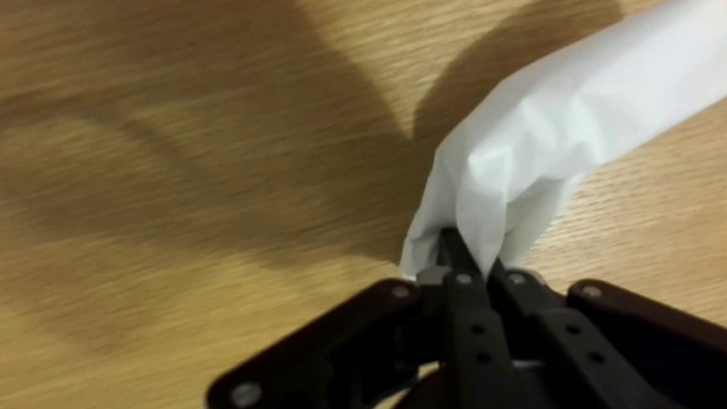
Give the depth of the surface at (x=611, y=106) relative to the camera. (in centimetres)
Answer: Somewhere near 12.6 centimetres.
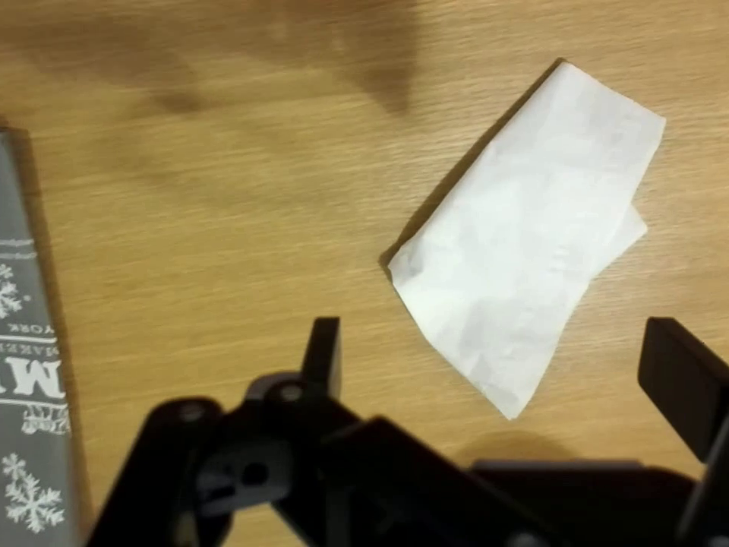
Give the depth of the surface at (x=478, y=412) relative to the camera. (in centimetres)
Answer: Somewhere near 35.1 centimetres.
